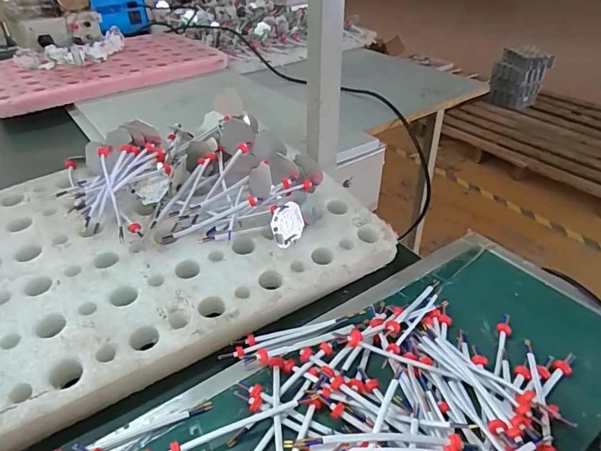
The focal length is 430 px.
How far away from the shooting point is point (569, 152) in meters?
2.31

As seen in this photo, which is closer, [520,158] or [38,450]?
[38,450]

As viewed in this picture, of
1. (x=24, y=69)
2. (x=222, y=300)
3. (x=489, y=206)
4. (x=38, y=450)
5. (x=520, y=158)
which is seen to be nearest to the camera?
(x=38, y=450)

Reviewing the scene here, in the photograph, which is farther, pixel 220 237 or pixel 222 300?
pixel 220 237

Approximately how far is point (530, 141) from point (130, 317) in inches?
97.74

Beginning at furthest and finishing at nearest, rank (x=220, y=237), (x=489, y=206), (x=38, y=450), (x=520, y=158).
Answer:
(x=520, y=158), (x=489, y=206), (x=220, y=237), (x=38, y=450)

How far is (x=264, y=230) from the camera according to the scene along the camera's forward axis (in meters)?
0.51

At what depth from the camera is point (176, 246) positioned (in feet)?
1.62

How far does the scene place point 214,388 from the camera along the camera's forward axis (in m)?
0.39

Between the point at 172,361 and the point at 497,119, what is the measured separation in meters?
2.64

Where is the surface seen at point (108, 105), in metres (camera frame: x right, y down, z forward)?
(-0.421, -0.263, 0.938)

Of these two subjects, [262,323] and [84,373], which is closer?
[84,373]

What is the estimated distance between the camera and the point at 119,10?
140.4cm

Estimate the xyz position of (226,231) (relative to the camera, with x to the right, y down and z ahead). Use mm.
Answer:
(-87, 7, 509)

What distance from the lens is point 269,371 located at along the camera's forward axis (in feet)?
1.34

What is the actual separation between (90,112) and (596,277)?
1.77 meters

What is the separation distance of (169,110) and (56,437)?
2.410 ft

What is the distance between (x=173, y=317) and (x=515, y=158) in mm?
2252

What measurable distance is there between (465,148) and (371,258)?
2.14 meters

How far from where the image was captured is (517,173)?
220.3 cm

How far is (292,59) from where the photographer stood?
4.203ft

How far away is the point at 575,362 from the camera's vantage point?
423 millimetres

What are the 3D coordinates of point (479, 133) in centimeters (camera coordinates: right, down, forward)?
(100.3, -51.6, 247.0)
